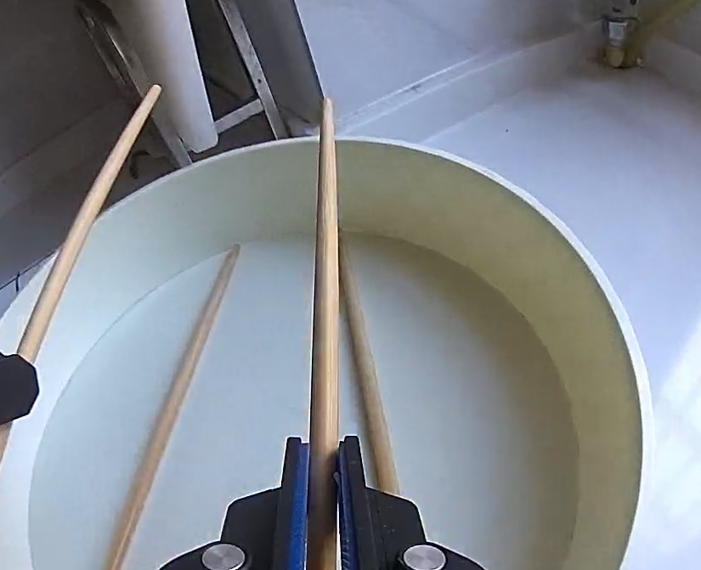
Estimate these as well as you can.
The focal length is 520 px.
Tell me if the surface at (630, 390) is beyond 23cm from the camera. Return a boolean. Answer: false
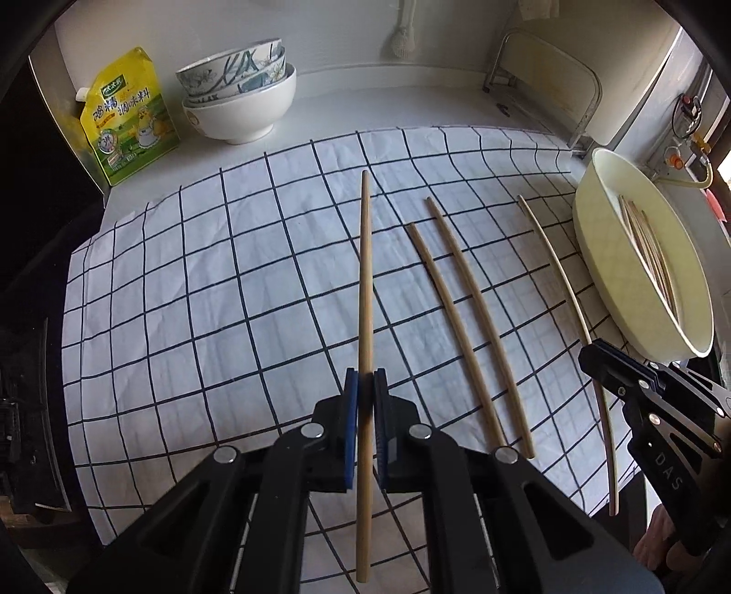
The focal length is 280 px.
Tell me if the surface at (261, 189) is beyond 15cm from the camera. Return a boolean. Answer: true
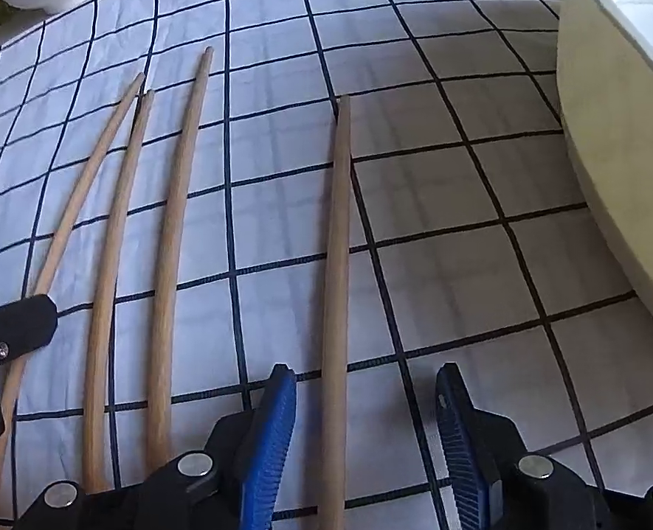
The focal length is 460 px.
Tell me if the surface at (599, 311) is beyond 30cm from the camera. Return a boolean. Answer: false
